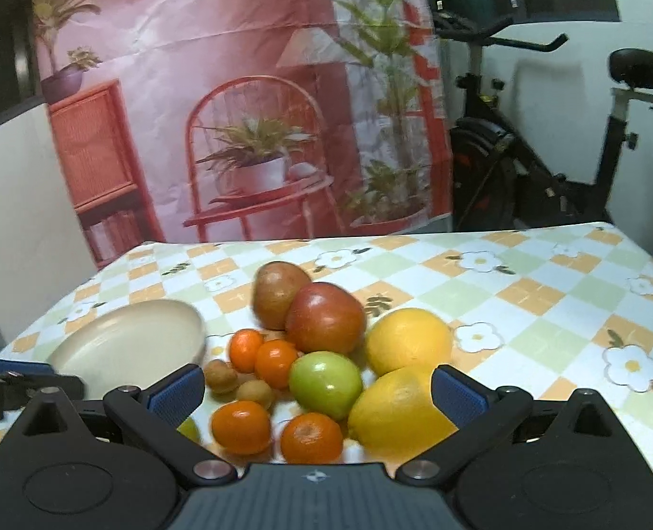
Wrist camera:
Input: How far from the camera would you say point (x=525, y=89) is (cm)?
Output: 117.5 cm
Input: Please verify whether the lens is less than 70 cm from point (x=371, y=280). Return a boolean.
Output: true
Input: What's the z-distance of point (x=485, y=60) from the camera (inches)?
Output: 50.2 in
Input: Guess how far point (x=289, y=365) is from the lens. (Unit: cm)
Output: 24.8 cm
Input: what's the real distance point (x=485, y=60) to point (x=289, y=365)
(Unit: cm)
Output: 160.5 cm
